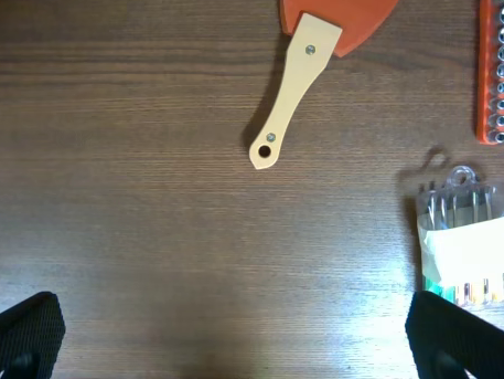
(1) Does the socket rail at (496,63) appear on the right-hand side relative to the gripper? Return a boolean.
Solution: True
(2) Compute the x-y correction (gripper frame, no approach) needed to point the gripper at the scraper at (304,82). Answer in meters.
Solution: Right by 0.06 meters; up by 0.02 meters.
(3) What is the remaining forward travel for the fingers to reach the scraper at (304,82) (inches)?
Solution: 9 inches.
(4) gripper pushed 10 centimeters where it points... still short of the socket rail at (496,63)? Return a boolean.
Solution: True
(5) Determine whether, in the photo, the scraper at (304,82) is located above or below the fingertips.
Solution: Above.
